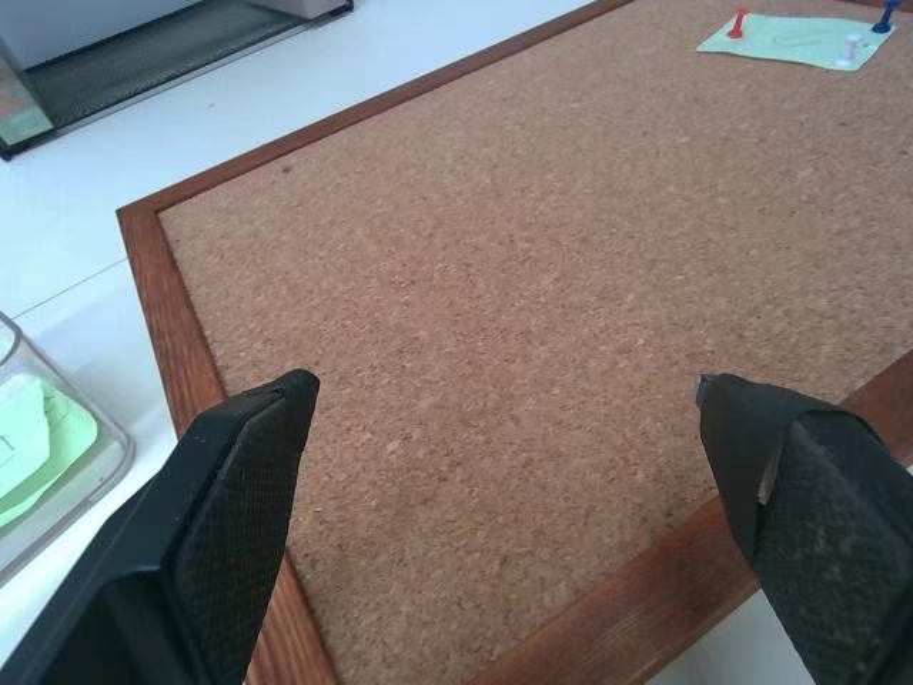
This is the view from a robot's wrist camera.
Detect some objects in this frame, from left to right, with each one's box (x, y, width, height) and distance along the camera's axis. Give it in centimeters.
1. clear plastic container: [0, 313, 133, 272], 18.1 cm
2. green sticky note: [0, 380, 98, 148], 18.5 cm
3. black mesh tray: [26, 0, 279, 128], 45.1 cm
4. framed cork board: [118, 0, 795, 684], 22.7 cm
5. green sticky note: [698, 13, 198, 58], 26.3 cm
6. white push pin: [835, 33, 28, 34], 24.6 cm

